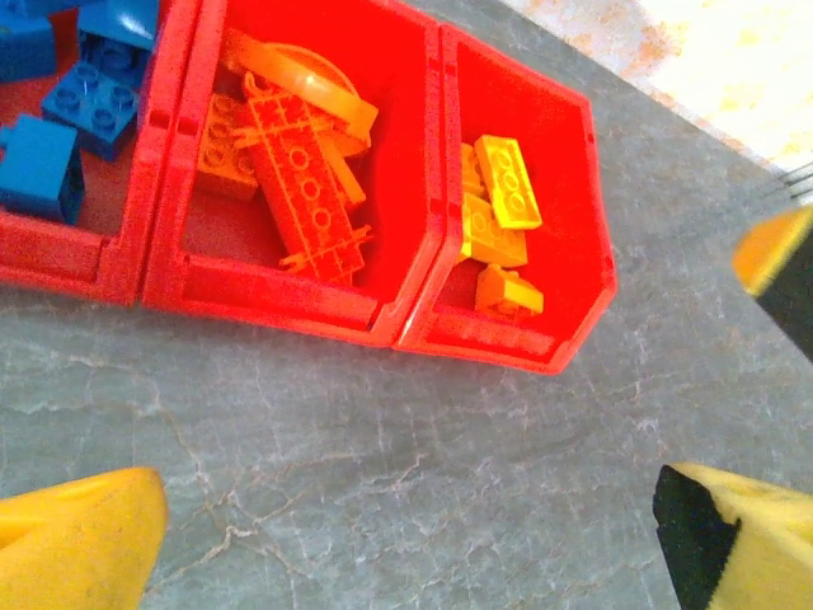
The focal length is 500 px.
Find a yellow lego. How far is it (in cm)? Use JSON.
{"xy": [506, 178], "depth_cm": 33.2}
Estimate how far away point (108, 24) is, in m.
0.229
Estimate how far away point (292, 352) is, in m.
0.264
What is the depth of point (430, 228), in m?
0.231
